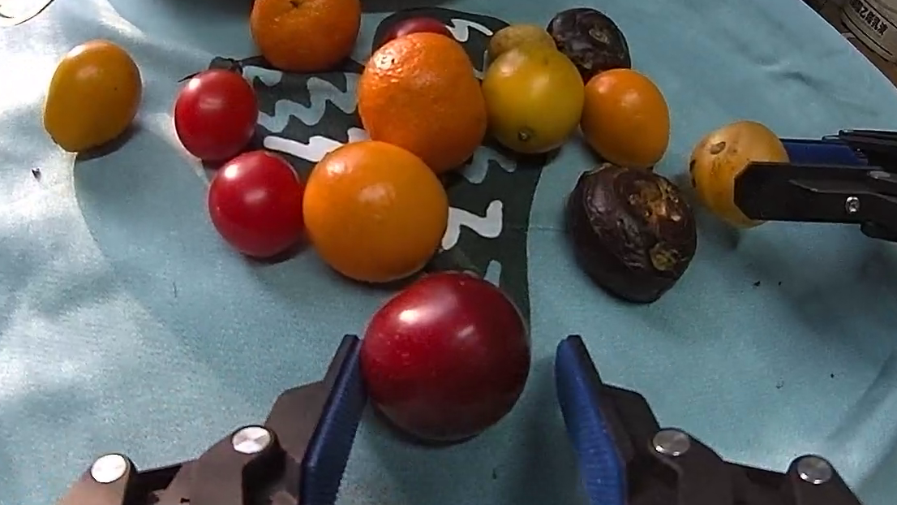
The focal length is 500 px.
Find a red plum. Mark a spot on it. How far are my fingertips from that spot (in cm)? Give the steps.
Where the fingertips would meet: pixel (459, 348), depth ≈ 13.1 cm
Red plum: pixel (444, 355), depth ≈ 9.9 cm
Ahead = object depth - fingertip depth = 9.9 - 13.1 = -3.2 cm
Right of the fingertips ≈ -0.3 cm
Down from the fingertips ≈ -0.7 cm
Total distance = sqrt(ahead^2 + right^2 + down^2) = sqrt((-3.2)^2 + (-0.3)^2 + (-0.7)^2) = 3.3 cm
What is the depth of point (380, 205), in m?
0.124
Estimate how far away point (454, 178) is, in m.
0.171
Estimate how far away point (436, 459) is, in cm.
11.4
